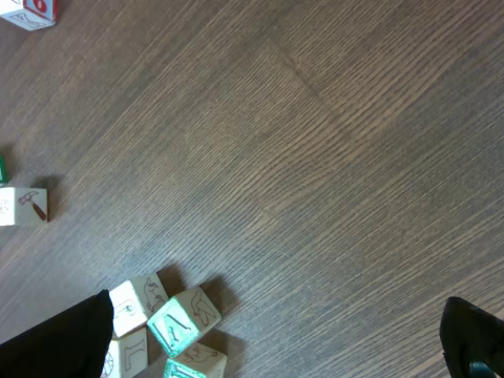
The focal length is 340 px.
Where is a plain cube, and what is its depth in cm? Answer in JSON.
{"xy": [139, 297], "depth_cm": 22.6}
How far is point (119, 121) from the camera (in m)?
0.27
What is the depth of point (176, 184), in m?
0.25
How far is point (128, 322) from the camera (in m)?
0.23
